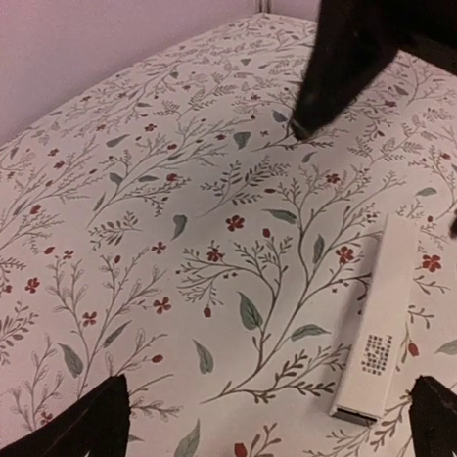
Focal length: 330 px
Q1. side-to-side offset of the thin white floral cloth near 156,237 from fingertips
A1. Left: 9.9 centimeters

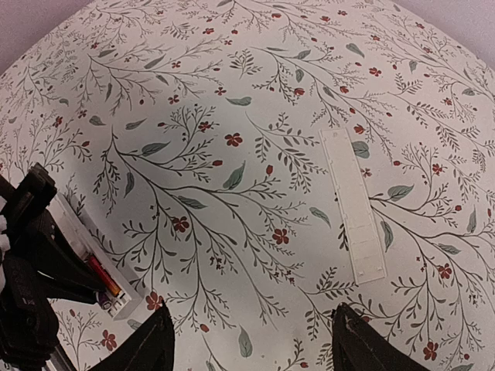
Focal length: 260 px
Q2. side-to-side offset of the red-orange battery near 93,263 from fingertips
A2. Left: 13.5 centimeters

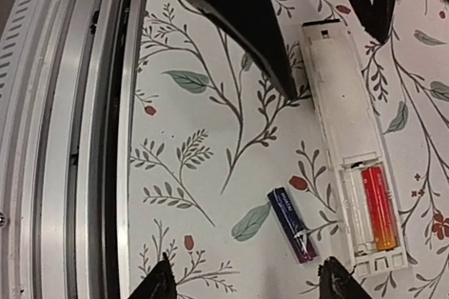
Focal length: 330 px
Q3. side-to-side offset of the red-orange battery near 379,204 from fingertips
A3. Right: 6.7 centimeters

